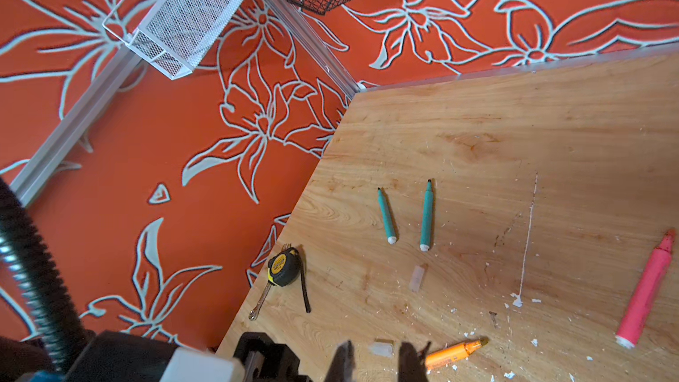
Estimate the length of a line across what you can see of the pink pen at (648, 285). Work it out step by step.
Actual size ≈ 12.7 cm
Endpoints: (623, 346), (673, 228)
Size in pixels = √((673 − 623)² + (346 − 228)²) = 128 px
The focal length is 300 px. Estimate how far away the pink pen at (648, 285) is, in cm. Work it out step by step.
Depth = focal length × actual size ÷ size in pixels = 300 × 12.7 ÷ 128 = 29.8 cm
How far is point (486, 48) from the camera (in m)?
0.577
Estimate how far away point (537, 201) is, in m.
0.412
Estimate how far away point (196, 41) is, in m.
0.492
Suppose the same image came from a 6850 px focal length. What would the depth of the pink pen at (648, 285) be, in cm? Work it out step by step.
Depth = focal length × actual size ÷ size in pixels = 6850 × 12.7 ÷ 128 = 679.6 cm
